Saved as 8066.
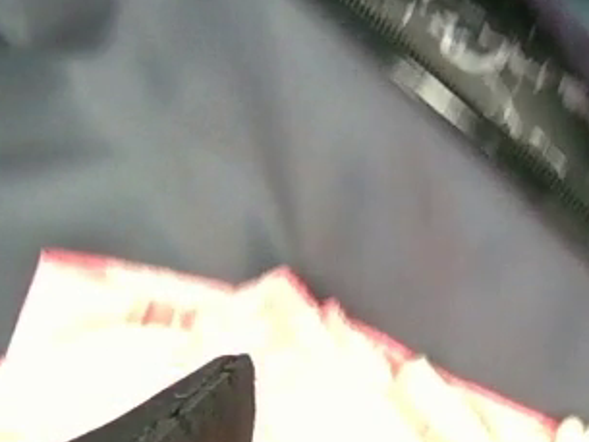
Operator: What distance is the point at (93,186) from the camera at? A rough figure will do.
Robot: 33 cm
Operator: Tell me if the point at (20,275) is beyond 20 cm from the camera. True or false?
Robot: True
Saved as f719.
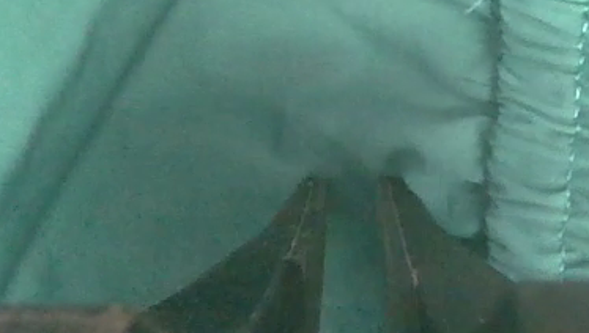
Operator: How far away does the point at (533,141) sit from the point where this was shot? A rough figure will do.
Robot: 12 cm
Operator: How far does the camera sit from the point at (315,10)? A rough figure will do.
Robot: 13 cm
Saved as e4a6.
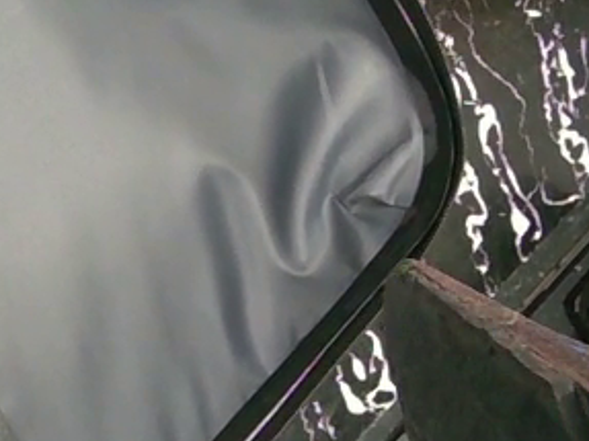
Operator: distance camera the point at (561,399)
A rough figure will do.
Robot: 10 cm
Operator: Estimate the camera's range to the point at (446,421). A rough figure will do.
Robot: 13 cm
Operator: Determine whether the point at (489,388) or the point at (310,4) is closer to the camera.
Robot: The point at (489,388)
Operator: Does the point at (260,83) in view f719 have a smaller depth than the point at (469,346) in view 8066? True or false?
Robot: True
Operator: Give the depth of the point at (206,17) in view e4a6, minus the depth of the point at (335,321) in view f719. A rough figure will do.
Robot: 28 cm
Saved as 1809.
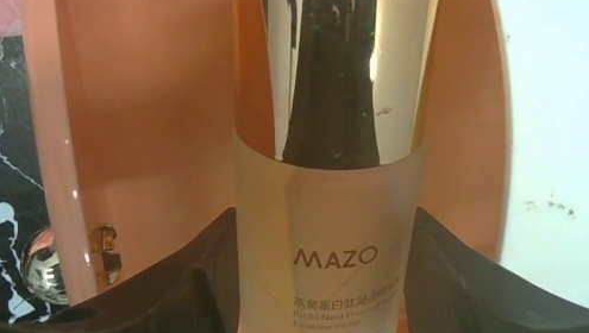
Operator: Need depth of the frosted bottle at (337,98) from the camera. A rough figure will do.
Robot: 10 cm
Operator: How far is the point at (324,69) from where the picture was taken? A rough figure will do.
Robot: 10 cm
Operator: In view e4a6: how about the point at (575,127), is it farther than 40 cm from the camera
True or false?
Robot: True
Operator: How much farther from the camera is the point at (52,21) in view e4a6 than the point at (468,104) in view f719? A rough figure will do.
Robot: 29 cm
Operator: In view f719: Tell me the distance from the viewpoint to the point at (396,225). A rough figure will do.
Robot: 11 cm
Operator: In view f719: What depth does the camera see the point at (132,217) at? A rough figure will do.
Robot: 16 cm
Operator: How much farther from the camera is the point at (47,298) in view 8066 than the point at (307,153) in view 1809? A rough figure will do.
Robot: 22 cm
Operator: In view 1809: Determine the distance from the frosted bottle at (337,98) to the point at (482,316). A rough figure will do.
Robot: 5 cm
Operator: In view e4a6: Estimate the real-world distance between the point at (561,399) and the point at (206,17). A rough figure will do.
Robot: 37 cm
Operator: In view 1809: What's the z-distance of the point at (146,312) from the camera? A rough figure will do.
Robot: 7 cm
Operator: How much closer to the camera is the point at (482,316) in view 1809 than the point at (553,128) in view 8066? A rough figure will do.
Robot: 26 cm
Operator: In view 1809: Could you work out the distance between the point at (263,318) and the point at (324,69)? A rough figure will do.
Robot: 7 cm
